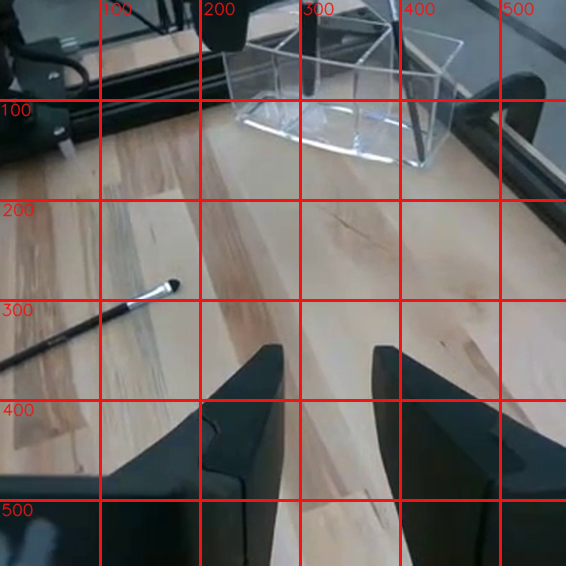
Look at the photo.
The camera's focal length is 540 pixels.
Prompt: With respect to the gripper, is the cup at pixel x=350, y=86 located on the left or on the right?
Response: right

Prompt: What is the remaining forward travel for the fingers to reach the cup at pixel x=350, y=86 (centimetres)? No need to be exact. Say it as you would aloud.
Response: thirty-two centimetres

